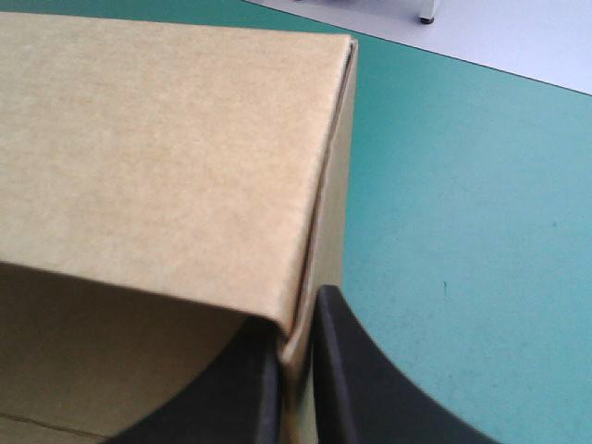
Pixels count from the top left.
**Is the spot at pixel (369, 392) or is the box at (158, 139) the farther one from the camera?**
box at (158, 139)

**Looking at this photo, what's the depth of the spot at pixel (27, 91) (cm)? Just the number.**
12.6

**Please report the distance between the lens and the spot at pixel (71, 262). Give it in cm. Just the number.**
8.6

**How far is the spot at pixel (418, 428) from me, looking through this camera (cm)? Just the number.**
6.3

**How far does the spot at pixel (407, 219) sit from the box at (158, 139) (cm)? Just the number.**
22.5

